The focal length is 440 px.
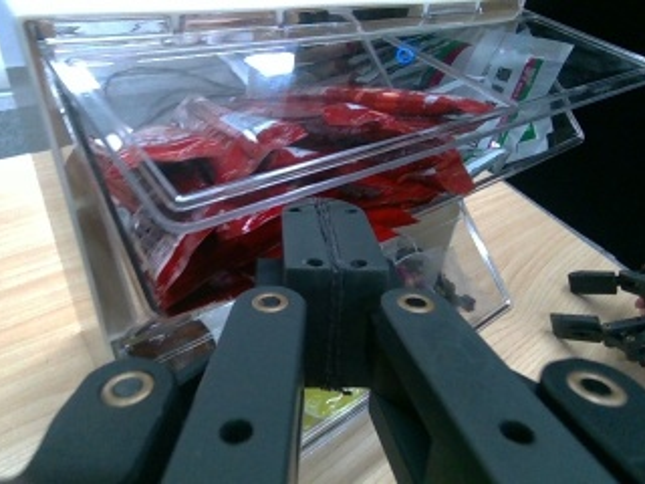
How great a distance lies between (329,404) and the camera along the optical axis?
241mm

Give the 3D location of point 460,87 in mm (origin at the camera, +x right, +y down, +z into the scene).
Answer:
(72, -82, 237)

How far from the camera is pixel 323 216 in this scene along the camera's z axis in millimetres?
112

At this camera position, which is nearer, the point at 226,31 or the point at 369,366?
the point at 369,366

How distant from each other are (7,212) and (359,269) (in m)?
0.409

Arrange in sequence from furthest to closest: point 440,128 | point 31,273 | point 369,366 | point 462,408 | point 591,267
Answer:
1. point 591,267
2. point 31,273
3. point 440,128
4. point 369,366
5. point 462,408

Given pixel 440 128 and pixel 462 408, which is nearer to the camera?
pixel 462 408

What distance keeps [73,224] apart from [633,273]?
49.9 cm

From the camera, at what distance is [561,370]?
0.064 metres

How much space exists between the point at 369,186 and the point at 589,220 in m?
1.215

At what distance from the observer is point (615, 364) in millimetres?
430

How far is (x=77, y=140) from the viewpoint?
123 mm

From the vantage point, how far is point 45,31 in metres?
0.120

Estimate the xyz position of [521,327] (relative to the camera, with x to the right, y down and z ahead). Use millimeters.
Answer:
(189, 82, 434)

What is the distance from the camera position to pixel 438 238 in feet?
1.131

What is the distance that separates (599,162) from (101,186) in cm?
121.1

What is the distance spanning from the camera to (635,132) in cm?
99.8
